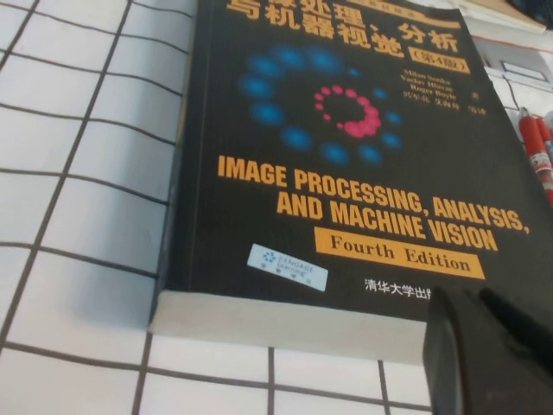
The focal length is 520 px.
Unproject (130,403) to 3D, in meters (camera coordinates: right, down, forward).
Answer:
(-0.049, 0.065, 0.182)

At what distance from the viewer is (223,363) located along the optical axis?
0.659ft

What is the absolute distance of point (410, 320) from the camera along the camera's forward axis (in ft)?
0.652

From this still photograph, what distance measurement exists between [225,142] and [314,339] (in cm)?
9.3

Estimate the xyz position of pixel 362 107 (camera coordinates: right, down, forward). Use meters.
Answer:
(0.048, -0.056, 0.277)

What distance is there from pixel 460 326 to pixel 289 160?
151mm

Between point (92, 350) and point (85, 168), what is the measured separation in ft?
0.281

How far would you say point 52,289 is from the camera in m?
0.196

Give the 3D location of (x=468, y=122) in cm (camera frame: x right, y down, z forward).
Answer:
(11.1, -5.2, 29.7)

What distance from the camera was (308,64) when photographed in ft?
0.941

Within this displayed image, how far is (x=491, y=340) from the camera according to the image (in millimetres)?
88

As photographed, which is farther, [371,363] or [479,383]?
[371,363]

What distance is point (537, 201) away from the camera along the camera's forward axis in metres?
0.268

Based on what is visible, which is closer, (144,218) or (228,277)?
(228,277)

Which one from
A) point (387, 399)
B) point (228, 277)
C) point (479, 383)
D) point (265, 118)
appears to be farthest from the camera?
point (265, 118)

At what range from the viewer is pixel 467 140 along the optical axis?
0.286 metres

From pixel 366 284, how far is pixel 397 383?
49mm

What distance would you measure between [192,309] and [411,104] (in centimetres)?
17.7

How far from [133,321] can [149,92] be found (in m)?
0.133

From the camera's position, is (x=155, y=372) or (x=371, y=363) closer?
(x=155, y=372)

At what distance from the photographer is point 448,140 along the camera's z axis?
0.281m

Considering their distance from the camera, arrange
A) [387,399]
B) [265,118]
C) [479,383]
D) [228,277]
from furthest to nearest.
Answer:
[265,118] > [387,399] > [228,277] > [479,383]

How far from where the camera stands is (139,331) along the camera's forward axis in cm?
19.8
